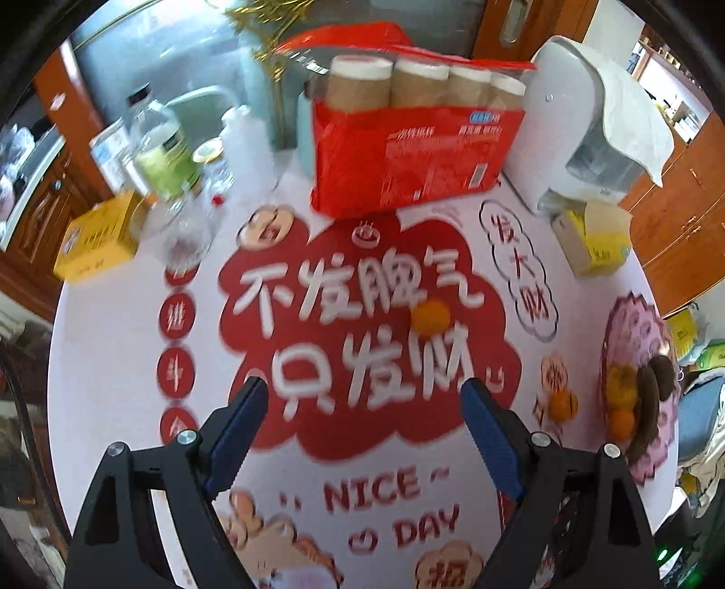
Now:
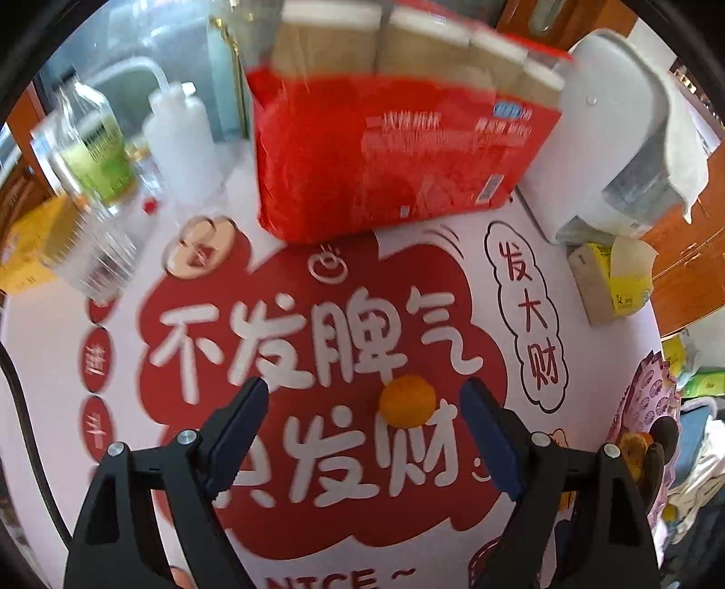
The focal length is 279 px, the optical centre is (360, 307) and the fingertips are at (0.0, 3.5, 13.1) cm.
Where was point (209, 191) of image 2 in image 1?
[269, 187]
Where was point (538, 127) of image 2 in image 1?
[507, 125]
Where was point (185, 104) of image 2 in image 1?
[251, 122]
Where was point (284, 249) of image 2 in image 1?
[333, 225]
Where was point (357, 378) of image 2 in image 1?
[393, 307]
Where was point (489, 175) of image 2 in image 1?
[475, 165]
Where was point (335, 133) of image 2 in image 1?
[367, 146]
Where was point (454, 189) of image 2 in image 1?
[450, 177]
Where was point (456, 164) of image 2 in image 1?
[449, 159]
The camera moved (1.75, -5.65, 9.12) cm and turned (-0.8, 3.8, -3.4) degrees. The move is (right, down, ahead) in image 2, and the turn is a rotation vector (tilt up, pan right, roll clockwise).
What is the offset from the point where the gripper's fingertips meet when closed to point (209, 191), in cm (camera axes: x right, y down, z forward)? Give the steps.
Same point in image 1: (269, 187)
Lens distortion: too large to triangulate
Estimated depth ≈ 24.5 cm
Right of the camera ≈ -16.0 cm
Down from the camera ≈ -12.2 cm
Offset = (right, down, depth) − fingertips = (-16.0, -12.2, 24.5) − (0.0, 3.5, 13.1) = (-16.0, -15.7, 11.4) cm
Between the fingers? no
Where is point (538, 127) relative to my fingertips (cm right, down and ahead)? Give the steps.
Same point in image 1: (507, 125)
Lens distortion: large, but it has little effect on this depth
Corrected for the turn = (507, 125) rotated by (0.8, -3.8, 3.4) degrees = (496, 134)
Parallax in x = 496 − 538 = -42 px
Pixels from centre = 496 − 360 = 136 px
Depth = (focal length × move right − pixels from centre × move ahead) ÷ parallax = (279 × 1.75 − 136 × 9.12) ÷ (-42) = (488.25 − 1240.32) ÷ (-42) = -752.07 ÷ (-42) = 17.9 cm
Right of the camera ≈ 16.6 cm
Down from the camera ≈ -16.8 cm
Offset = (right, down, depth) − fingertips = (16.6, -16.8, 17.9) − (0.0, 3.5, 13.1) = (16.6, -20.3, 4.8) cm
Between the fingers? no
